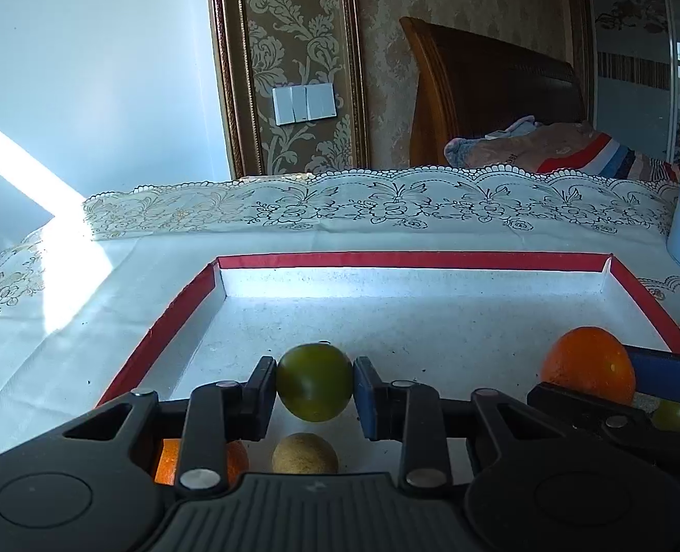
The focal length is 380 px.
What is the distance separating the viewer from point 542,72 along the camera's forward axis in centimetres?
160.0

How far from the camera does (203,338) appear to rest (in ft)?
0.813

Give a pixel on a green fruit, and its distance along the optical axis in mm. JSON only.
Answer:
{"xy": [315, 382], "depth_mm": 146}

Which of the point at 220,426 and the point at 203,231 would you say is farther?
the point at 203,231

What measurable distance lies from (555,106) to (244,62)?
172.9 centimetres

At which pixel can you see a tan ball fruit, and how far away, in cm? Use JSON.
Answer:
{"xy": [304, 453], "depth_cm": 14.3}

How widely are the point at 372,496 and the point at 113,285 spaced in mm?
346

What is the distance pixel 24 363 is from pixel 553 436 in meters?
0.326

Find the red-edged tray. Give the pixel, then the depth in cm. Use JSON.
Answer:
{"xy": [411, 260], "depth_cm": 27.5}

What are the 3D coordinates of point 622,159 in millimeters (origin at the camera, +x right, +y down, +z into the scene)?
(1379, -554, 1435)

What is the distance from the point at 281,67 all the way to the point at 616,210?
2.436 feet

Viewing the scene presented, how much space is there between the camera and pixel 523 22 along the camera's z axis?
4.937ft

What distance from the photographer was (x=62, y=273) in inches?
13.69

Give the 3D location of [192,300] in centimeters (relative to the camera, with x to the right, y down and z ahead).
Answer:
(-9.9, 1.7, 24.7)

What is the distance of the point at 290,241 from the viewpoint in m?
0.373

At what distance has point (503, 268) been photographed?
26.6 centimetres

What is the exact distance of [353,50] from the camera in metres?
0.896

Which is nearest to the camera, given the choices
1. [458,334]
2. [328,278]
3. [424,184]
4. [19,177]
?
[458,334]

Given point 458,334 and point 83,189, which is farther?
point 83,189

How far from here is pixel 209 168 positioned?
2.738 ft
